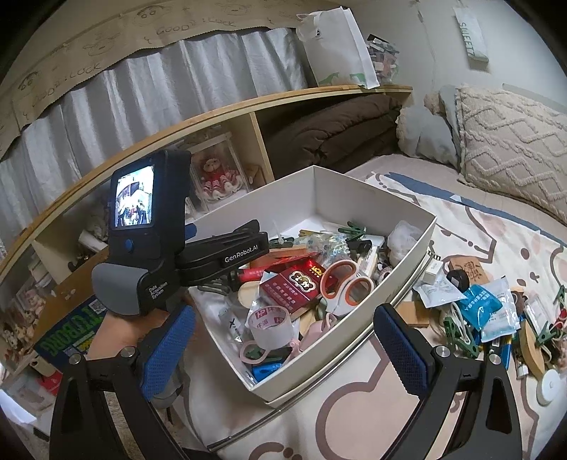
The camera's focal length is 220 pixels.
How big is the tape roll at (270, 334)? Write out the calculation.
Actual span ≈ 4.2 cm
Opposite edges: (251, 333), (291, 322)
Span in the image = √((291 − 251)² + (333 − 322)²) = 41 px
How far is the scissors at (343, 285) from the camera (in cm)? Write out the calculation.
Actual span ≈ 5.2 cm
Opposite edges: (326, 302), (358, 271)
Span in the image = √((358 − 326)² + (302 − 271)²) = 45 px
Distance from the camera = focal length × actual span / span in the image = 220 × 5.2 / 45 = 25.4 cm
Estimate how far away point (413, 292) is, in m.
0.291
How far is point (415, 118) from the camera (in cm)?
62.6
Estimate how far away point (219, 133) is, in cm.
54.9
